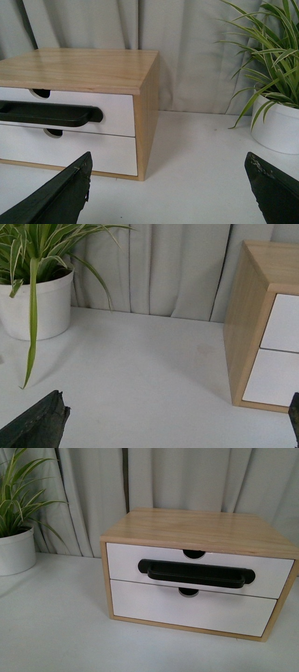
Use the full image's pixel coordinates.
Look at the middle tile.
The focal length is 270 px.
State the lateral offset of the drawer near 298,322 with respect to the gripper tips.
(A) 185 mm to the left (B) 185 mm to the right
(B)
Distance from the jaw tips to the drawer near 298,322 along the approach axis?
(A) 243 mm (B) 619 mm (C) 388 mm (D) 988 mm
(A)
